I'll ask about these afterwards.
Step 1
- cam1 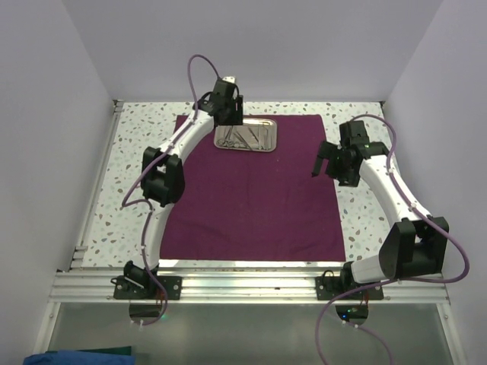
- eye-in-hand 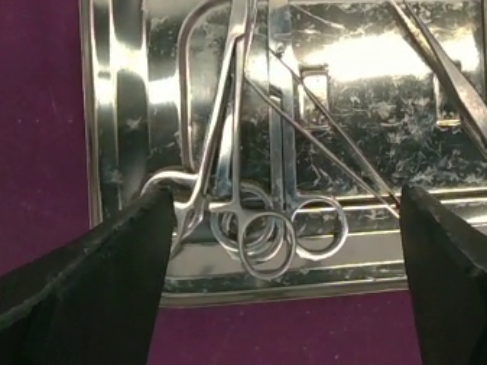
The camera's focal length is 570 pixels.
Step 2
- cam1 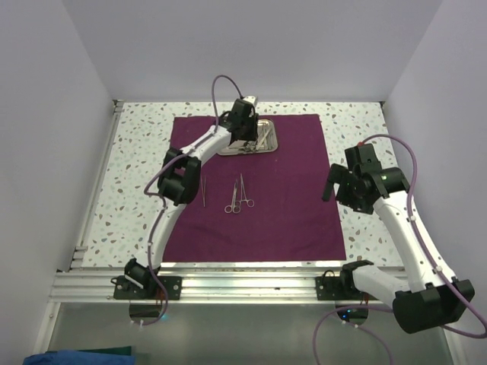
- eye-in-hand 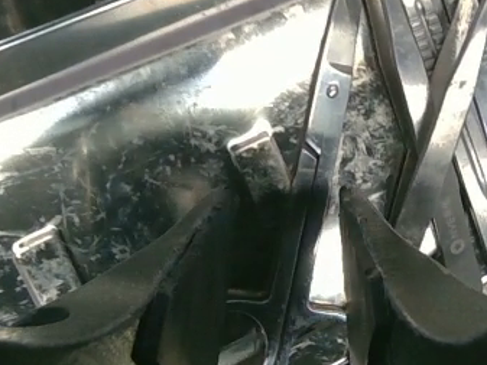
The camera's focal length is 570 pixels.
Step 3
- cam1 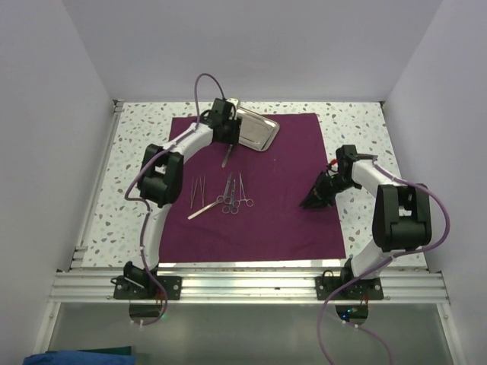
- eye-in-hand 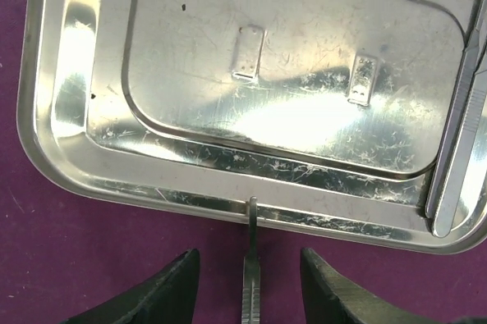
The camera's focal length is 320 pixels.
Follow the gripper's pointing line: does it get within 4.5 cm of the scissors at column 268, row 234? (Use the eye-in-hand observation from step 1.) no
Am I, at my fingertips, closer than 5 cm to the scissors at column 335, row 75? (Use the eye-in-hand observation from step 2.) yes
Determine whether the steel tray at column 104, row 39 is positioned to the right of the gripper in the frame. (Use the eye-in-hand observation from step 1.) no
